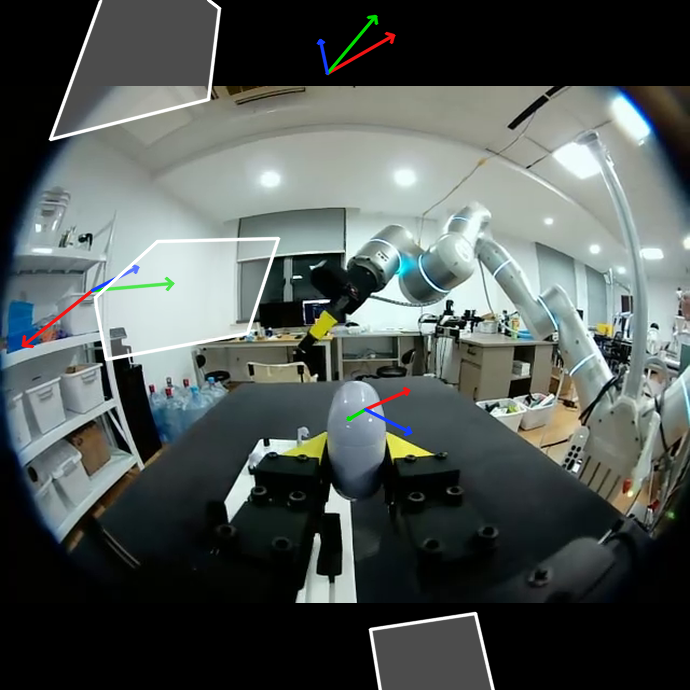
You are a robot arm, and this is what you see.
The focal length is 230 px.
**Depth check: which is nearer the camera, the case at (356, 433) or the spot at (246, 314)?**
case at (356, 433)

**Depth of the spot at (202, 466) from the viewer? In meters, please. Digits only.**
0.27

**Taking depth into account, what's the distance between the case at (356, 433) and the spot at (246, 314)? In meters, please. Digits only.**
3.24

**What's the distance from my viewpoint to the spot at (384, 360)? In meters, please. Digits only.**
2.58

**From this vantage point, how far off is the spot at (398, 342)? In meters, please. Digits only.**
2.66

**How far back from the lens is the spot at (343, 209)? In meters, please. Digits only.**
2.68

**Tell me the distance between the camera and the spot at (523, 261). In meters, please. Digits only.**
2.73

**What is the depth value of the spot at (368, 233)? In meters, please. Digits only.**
2.74

